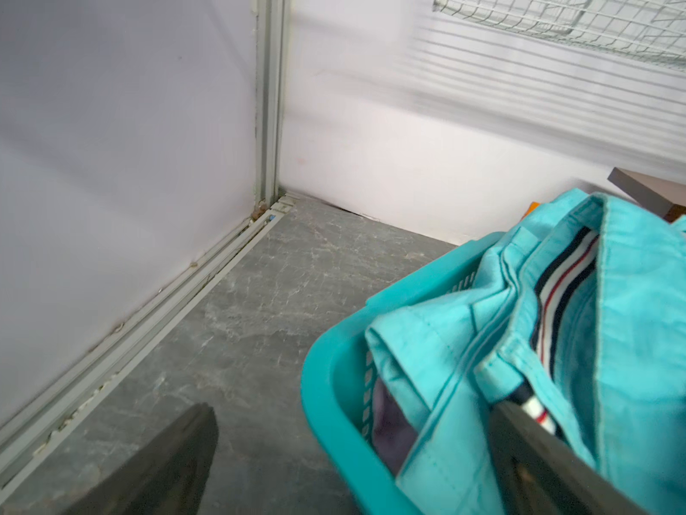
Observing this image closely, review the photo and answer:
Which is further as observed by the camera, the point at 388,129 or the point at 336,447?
the point at 388,129

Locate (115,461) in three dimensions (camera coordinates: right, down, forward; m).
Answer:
(-0.139, 0.116, 0.178)

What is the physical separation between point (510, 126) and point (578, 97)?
0.279 feet

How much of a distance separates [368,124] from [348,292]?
25.9cm

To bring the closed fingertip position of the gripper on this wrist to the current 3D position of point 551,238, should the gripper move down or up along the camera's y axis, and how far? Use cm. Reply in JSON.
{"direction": "up", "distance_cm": 6.0}

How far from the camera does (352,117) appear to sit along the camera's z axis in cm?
44.5

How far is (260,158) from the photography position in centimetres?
46.9

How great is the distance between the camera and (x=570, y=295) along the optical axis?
5.62 inches

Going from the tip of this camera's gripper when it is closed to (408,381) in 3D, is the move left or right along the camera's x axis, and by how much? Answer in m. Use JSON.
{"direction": "right", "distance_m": 0.025}

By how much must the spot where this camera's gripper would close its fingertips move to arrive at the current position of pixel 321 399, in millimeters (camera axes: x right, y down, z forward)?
(-10, 5, 22)

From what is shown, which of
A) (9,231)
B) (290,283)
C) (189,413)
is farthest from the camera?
(290,283)

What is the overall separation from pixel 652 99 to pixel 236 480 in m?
0.604

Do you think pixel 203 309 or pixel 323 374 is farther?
pixel 203 309

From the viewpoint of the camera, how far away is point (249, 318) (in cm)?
28.1

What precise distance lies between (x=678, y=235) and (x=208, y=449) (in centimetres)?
23.6

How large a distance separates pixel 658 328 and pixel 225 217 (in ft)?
1.450

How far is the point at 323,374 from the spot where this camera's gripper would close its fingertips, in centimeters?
3.1

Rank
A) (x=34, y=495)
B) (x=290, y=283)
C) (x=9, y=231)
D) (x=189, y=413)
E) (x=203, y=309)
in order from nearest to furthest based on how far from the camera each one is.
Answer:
(x=189, y=413), (x=34, y=495), (x=9, y=231), (x=203, y=309), (x=290, y=283)

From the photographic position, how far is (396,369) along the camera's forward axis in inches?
4.62

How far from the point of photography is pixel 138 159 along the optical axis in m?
0.270

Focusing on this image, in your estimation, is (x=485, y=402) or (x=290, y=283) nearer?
(x=485, y=402)

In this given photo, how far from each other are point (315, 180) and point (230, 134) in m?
0.156

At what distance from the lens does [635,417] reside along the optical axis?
108mm

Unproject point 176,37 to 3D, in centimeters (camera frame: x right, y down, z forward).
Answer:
(-16.0, -19.7, 27.5)

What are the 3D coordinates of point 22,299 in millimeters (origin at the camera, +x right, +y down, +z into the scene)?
(-229, 28, 208)

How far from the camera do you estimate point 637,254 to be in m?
0.144

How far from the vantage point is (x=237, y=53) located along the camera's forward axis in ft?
1.204
